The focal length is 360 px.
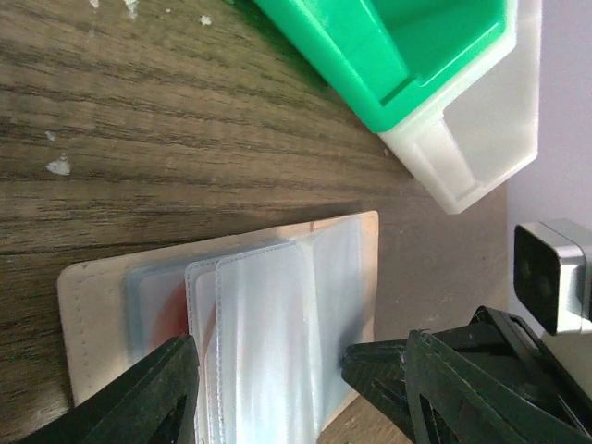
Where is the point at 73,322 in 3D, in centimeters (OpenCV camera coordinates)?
(-6.0, 2.6, 9.5)

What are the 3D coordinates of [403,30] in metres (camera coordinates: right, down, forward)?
(0.049, -0.092, 0.170)

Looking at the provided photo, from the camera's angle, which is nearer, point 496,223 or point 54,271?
point 54,271

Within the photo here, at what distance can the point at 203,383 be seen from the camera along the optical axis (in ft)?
0.35

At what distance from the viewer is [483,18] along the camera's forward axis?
0.15 meters

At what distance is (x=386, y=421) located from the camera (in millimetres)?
239

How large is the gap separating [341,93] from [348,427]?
0.18 m

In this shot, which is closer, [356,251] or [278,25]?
[278,25]

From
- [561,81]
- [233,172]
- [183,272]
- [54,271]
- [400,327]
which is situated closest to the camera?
[54,271]

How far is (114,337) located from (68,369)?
0.01m

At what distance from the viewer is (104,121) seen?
102 millimetres

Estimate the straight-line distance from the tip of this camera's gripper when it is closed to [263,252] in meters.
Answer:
0.04

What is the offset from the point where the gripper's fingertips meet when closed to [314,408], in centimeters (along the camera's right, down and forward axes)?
(0.6, 4.5, 6.2)

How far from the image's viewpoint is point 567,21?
0.56 metres

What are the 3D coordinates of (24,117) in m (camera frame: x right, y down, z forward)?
(-0.067, -0.026, 0.087)

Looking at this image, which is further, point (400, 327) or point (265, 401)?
point (400, 327)

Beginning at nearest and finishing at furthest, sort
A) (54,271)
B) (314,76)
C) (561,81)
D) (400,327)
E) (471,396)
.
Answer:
(471,396) < (54,271) < (314,76) < (400,327) < (561,81)

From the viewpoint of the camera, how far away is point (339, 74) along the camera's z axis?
5.53 inches

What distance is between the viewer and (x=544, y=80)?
1.902 feet

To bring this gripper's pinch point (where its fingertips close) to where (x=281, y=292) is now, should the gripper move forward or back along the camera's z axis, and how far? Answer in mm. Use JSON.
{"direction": "forward", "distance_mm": 41}

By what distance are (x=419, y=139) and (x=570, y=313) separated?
0.332ft

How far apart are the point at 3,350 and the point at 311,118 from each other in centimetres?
14.5

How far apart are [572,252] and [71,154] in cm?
18.0

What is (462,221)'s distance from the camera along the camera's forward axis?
1.252ft

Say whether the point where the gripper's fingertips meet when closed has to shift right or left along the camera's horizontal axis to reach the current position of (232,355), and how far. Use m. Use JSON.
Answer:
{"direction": "left", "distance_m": 0.022}

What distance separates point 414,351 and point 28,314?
9.5cm

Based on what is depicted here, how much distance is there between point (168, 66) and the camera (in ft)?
0.39
